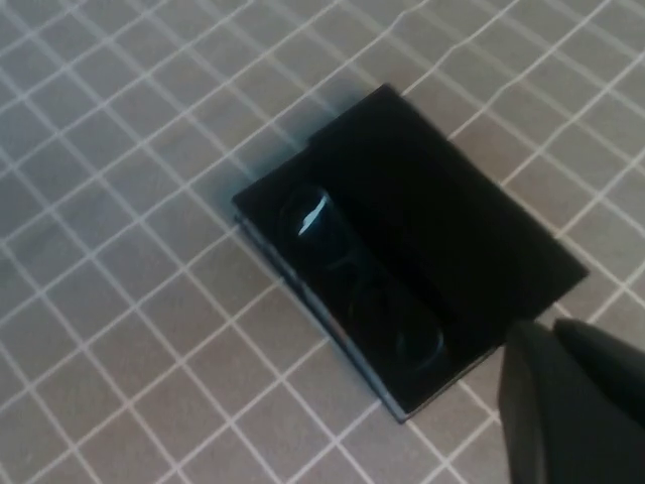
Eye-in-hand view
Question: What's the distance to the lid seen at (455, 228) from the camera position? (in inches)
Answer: From where the picture was taken, the lid seen at (455, 228) is about 14.4 inches away.

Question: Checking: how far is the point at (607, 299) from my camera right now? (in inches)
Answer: Along the camera's viewing axis, the point at (607, 299) is 15.3 inches out.

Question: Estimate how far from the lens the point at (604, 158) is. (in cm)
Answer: From the viewpoint of this photo, the point at (604, 158) is 43.1 centimetres away.

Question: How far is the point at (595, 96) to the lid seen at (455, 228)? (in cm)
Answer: The estimated distance from the lid seen at (455, 228) to the point at (595, 96) is 18.1 centimetres.

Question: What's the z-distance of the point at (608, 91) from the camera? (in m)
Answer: Relative to the camera, the point at (608, 91) sits at a depth of 0.456 metres.

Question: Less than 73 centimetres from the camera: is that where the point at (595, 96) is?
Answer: yes

